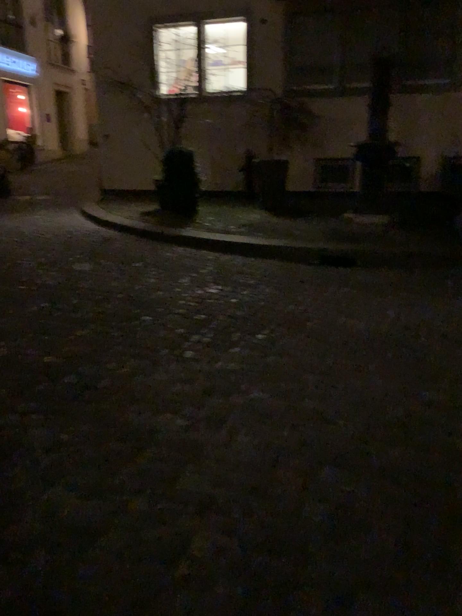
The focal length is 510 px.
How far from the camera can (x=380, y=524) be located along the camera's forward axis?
1763mm

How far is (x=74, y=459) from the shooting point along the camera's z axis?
2133mm

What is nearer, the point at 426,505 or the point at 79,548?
the point at 79,548

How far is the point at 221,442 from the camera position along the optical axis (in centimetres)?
225

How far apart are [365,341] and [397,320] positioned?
1.67 feet

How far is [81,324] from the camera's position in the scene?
362 cm

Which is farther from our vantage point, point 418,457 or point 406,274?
point 406,274

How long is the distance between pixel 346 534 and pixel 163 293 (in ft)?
9.37

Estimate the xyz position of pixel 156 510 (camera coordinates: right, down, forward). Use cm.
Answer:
(-27, 75, 184)

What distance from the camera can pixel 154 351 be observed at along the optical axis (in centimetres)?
319

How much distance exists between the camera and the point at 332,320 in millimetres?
3666

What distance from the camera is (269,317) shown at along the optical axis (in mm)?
3732

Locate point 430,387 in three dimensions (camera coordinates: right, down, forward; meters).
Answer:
(1.05, 0.45, 2.68)

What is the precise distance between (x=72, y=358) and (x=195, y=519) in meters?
1.62

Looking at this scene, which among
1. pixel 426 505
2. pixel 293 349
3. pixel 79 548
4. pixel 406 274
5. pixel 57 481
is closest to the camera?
pixel 79 548

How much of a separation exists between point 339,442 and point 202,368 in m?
1.00

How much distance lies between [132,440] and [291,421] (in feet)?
2.42

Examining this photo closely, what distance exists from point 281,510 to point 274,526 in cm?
9

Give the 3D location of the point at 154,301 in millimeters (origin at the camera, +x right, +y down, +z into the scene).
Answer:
(-611, -4, 4113)

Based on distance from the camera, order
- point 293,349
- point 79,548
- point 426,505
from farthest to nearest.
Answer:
point 293,349
point 426,505
point 79,548

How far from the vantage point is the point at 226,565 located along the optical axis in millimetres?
1626

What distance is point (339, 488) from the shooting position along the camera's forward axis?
1939 millimetres
